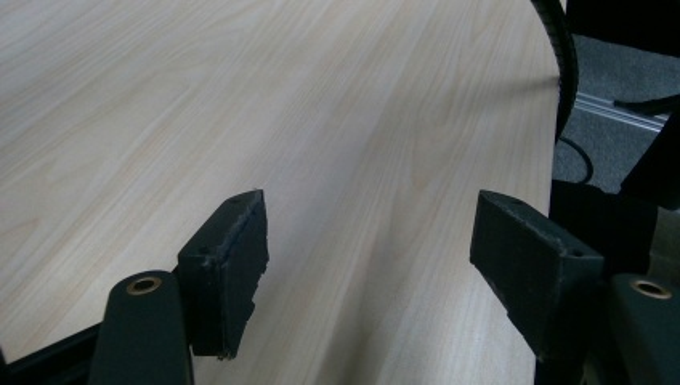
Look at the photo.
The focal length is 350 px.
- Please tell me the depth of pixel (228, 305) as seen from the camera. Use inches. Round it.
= 3
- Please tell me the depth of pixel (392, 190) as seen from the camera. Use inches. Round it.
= 8
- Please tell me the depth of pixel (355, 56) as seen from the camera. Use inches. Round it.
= 10
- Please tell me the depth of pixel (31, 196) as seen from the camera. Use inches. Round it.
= 7
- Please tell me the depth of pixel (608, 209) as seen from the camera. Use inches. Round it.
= 12
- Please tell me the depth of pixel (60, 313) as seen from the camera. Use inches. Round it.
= 6
